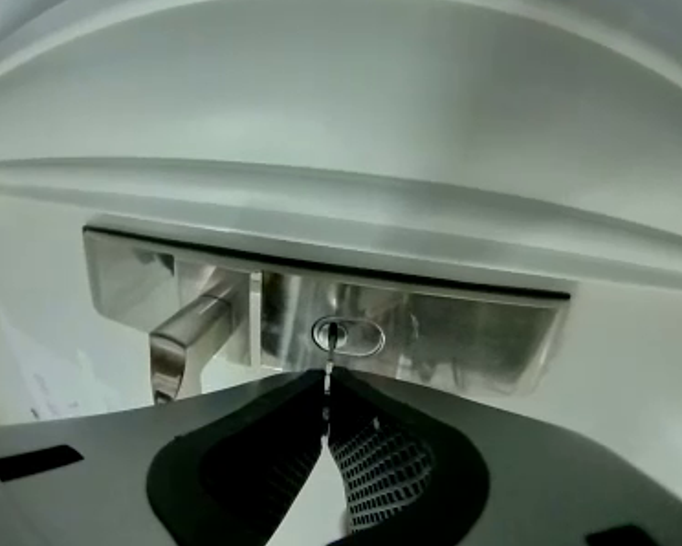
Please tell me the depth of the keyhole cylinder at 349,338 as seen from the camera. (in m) 0.152
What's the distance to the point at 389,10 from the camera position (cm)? 6.3
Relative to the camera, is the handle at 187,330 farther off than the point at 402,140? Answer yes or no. yes
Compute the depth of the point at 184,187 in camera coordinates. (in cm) 10.9
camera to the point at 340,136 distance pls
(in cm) 9.0
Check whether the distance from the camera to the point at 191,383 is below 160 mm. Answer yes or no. yes
